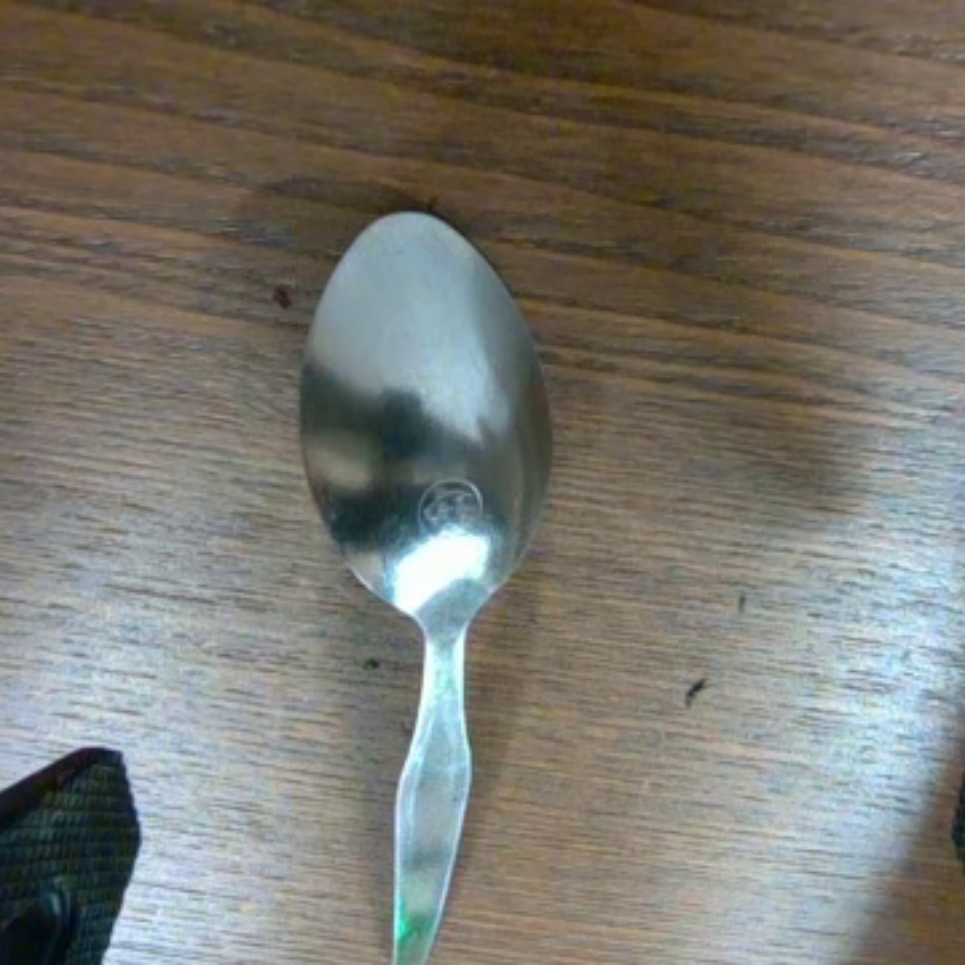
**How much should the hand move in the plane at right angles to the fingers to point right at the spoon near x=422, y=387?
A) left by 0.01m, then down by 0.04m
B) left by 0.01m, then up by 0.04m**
B

